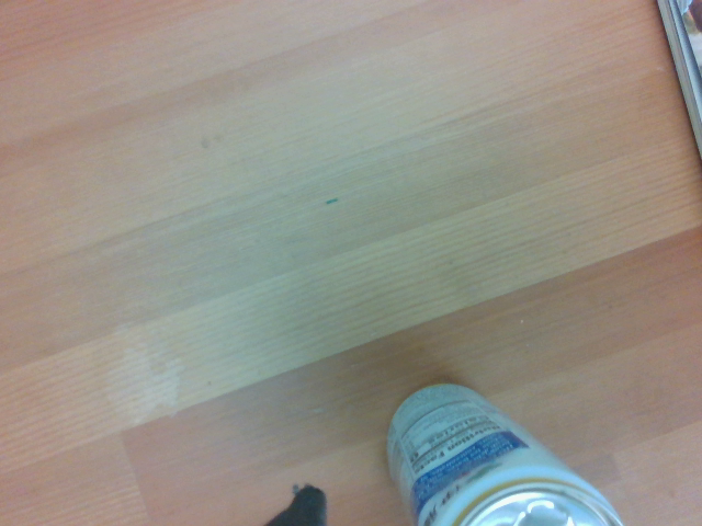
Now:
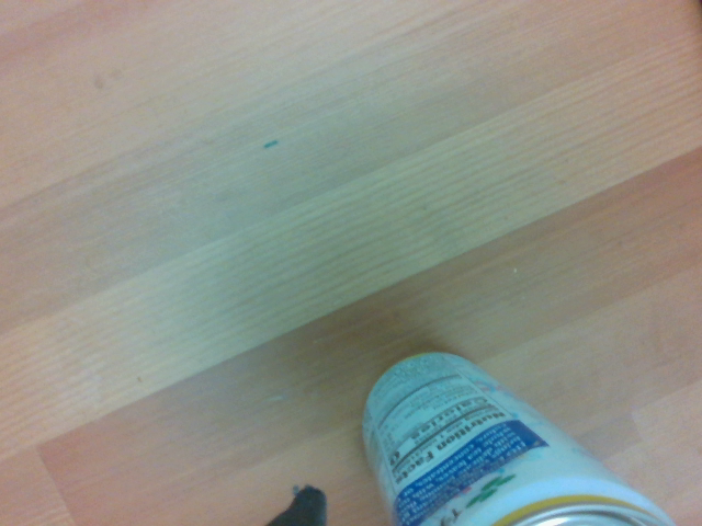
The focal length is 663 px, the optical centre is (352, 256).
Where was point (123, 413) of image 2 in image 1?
[193, 410]
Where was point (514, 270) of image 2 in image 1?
[522, 321]
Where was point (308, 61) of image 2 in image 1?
[367, 140]
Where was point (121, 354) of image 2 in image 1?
[196, 361]
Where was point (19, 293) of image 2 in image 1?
[122, 304]
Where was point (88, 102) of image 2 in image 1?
[192, 159]
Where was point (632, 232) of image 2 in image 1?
[622, 299]
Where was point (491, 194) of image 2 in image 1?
[507, 257]
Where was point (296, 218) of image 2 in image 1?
[346, 263]
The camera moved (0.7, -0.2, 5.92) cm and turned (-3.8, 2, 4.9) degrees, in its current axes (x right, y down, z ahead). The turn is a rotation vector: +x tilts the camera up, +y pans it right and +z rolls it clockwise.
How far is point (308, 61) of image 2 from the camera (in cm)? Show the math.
In image 1: (367, 140)
Lens distortion: small
With the camera's turn undone = (367, 140) rotated by (3.8, -2, -4.9) degrees = (332, 94)
Parallax in y = 94 - 61 = 33 px
Pixels from centre = 94 - 256 = -162 px
Depth = (focal length * move down - pixels from centre * move ahead) / parallax = (663 * (-0.2) - (-162) * 5.92) / 33 = (-132.6 - (-959.04)) / 33 = 826.44 / 33 = 25.0 cm
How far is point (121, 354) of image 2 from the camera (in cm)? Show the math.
In image 1: (196, 361)
Lens distortion: small
With the camera's turn undone = (196, 361) rotated by (3.8, -2, -4.9) degrees = (181, 331)
Parallax in x = 181 - 121 = 60 px
Pixels from centre = 181 - 352 = -171 px
Depth = (focal length * move right - pixels from centre * move ahead) / parallax = (663 * 0.7 - (-171) * 5.92) / 60 = (464.1 - (-1012.32)) / 60 = 1476.42 / 60 = 24.6 cm
